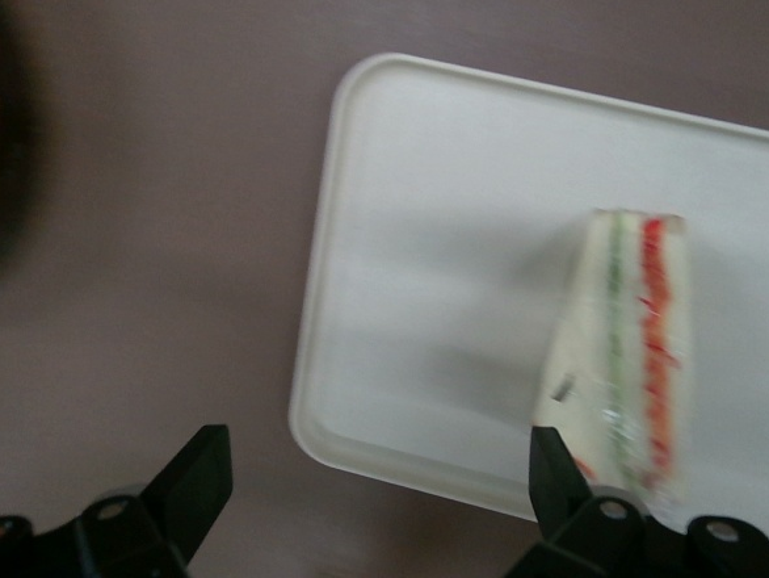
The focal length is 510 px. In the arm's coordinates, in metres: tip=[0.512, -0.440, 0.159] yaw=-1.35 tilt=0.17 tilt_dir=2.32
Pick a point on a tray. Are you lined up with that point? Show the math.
Tray: at (432, 275)
Spot straight below the gripper: (437, 292)
Offset right in the picture ≈ -0.002 m
Offset up in the picture ≈ 0.012 m
Picture right, in the arm's axes = (cos(yaw), sin(yaw)) = (cos(-1.35), sin(-1.35)) = (0.219, -0.976)
Picture up, in the arm's axes = (-sin(yaw), cos(yaw)) = (0.976, 0.219)
Move = offset right × picture right + offset up × picture up = -0.002 × (0.219, -0.976) + 0.012 × (0.976, 0.219) = (0.011, 0.005) m
Target = tip + move = (0.512, -0.440) + (0.011, 0.005) = (0.523, -0.435) m
Length of the move = √(0.011² + 0.005²) = 0.012 m
Lined up (within 0.02 m)? 0.012 < 0.02, so yes
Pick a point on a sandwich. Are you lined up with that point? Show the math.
Sandwich: at (627, 361)
Spot straight below the gripper: (437, 292)
Offset right in the picture ≈ 0.100 m
Offset up in the picture ≈ -0.013 m
Picture right, in the arm's axes = (cos(yaw), sin(yaw)) = (cos(-1.35), sin(-1.35)) = (0.219, -0.976)
Picture up, in the arm's axes = (-sin(yaw), cos(yaw)) = (0.976, 0.219)
Move = offset right × picture right + offset up × picture up = 0.100 × (0.219, -0.976) + (-0.013) × (0.976, 0.219) = (0.009, -0.100) m
Target = tip + move = (0.512, -0.440) + (0.009, -0.100) = (0.521, -0.540) m
Length of the move = √(0.009² + (-0.100)²) = 0.100 m
Lined up (within 0.02 m)? 0.100 ≥ 0.02, so no
